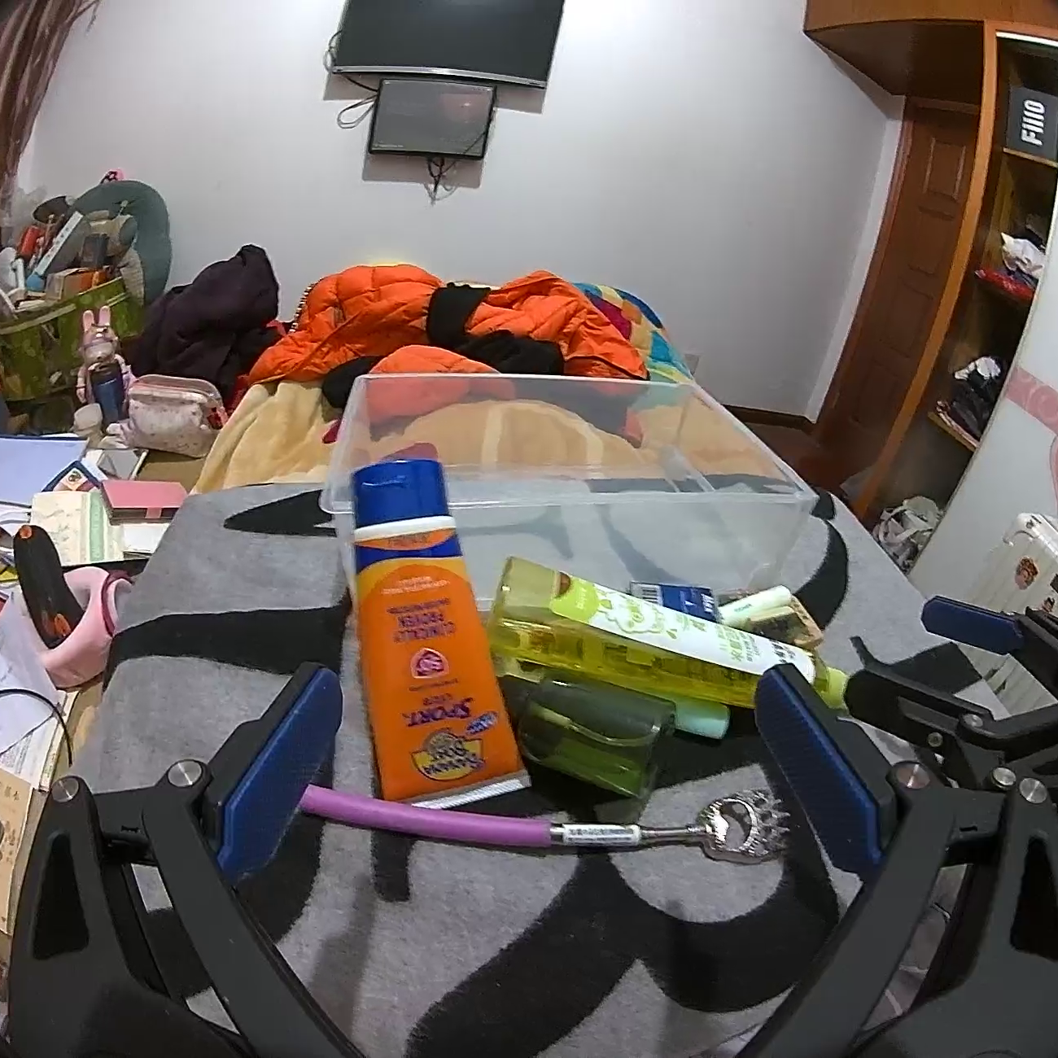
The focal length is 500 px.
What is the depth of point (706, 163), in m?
1.542
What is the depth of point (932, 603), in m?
0.194
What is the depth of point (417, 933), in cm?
12.7
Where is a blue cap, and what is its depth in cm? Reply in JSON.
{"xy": [395, 490], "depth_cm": 17.0}
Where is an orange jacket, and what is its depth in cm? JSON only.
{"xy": [369, 310], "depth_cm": 71.8}
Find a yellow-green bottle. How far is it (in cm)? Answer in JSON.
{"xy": [549, 618], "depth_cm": 19.6}
